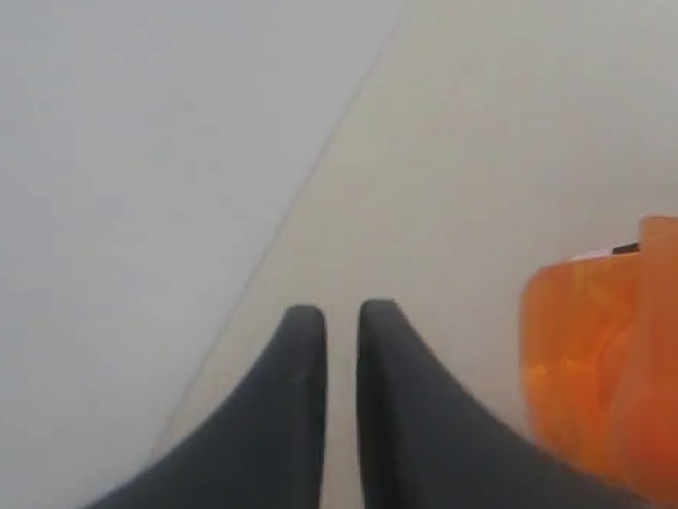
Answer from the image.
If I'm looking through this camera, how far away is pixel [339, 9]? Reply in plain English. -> The distance between the lens and pixel [339, 9] is 62.0 cm.
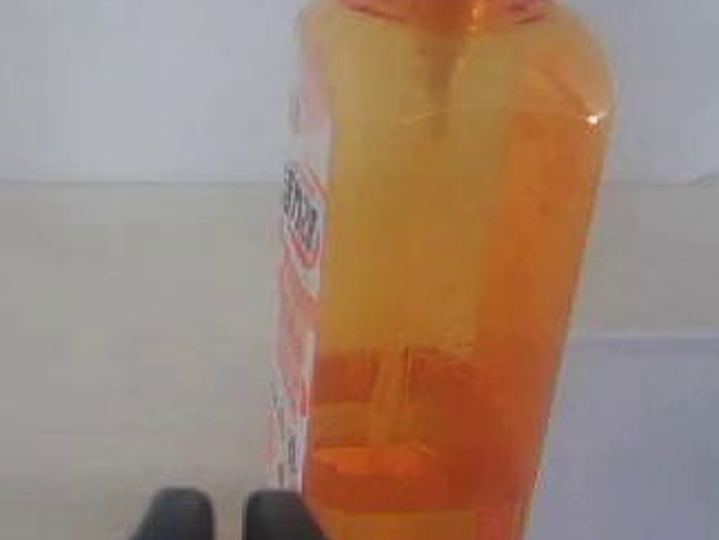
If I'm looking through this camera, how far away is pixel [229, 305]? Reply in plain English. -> The distance between the lens and pixel [229, 305] is 54.1 cm.
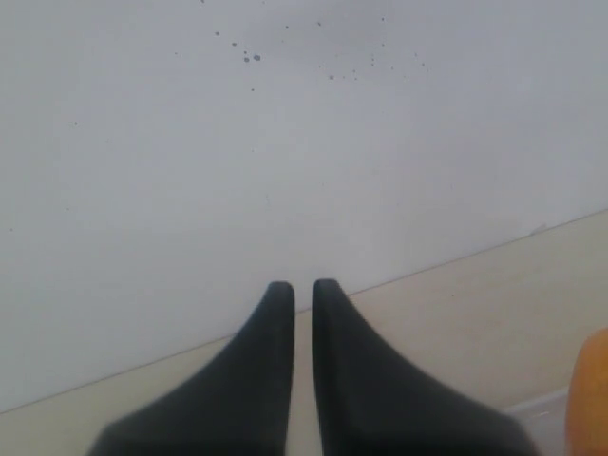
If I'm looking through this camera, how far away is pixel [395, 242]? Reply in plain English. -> The distance between the lens and pixel [395, 242] is 55.7 cm.
